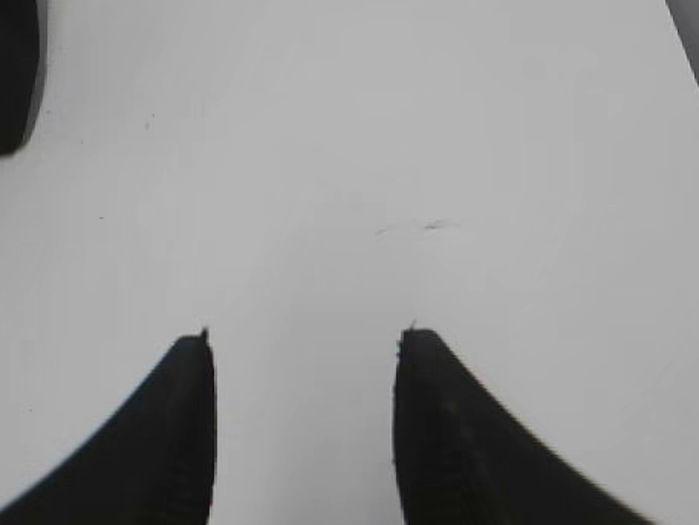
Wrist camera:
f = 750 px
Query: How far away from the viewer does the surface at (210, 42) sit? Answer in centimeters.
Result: Estimated at 44.4 centimeters.
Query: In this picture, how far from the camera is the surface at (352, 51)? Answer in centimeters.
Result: That's 44.8 centimeters.
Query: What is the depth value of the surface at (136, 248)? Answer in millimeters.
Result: Looks like 370 millimeters.
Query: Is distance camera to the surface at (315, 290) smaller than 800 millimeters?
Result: yes
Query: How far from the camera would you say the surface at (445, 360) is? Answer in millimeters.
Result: 109 millimeters or so.
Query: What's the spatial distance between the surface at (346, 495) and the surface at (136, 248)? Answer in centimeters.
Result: ~15.7 centimeters
